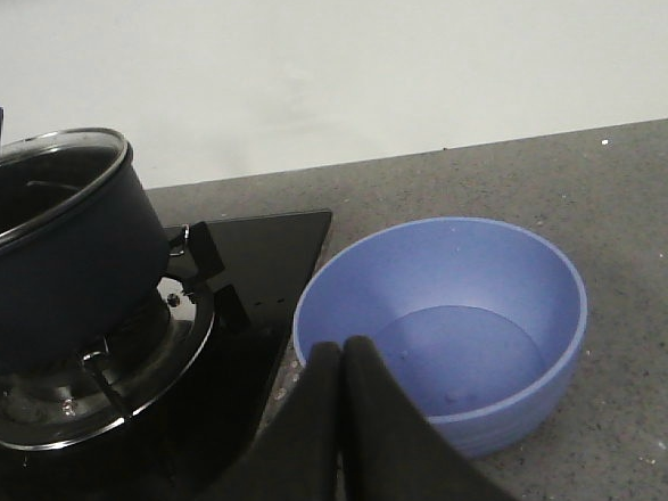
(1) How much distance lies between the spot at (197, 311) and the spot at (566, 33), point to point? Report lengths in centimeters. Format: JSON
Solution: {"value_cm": 39.3}
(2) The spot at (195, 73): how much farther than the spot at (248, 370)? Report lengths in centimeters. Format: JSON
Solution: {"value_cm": 19.6}
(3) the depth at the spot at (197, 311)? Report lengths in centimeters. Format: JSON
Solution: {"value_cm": 43.2}
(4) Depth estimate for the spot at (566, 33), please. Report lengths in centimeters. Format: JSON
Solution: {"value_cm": 48.4}
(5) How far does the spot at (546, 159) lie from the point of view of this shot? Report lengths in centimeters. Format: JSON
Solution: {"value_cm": 50.6}
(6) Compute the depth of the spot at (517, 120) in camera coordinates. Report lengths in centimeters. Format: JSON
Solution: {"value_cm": 54.0}
